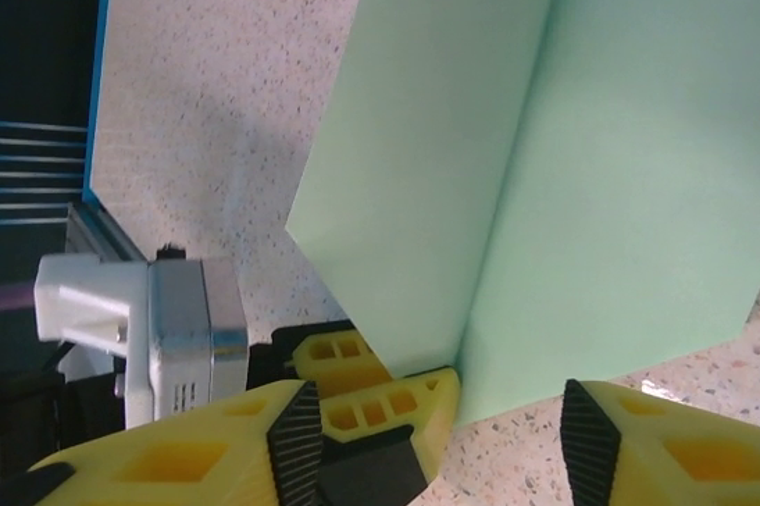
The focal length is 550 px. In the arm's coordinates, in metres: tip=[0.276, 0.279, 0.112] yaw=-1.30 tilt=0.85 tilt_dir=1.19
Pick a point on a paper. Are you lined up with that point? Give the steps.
Paper: at (612, 128)
Spot straight below the gripper: (665, 315)
Offset right in the picture ≈ -0.016 m
Offset up in the picture ≈ 0.061 m
Picture right, in the arm's axes = (cos(yaw), sin(yaw)) = (cos(-1.30), sin(-1.30)) = (0.267, -0.964)
Picture up, in the arm's axes = (-sin(yaw), cos(yaw)) = (0.964, 0.267)
Move = offset right × picture right + offset up × picture up = -0.016 × (0.267, -0.964) + 0.061 × (0.964, 0.267) = (0.055, 0.032) m
Goal = tip + move = (0.276, 0.279) + (0.055, 0.032) = (0.331, 0.311) m
Length of the move = √(0.055² + 0.032²) = 0.064 m
Lined up (within 0.02 m)? 0.064 ≥ 0.02, so no
